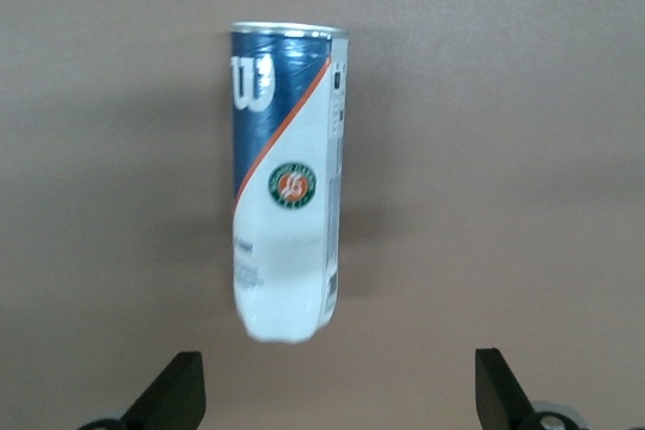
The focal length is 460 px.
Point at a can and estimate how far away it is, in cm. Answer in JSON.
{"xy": [289, 67], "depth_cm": 27.3}
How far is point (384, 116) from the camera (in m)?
0.346
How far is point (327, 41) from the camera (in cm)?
27.9
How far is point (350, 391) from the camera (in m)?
0.417
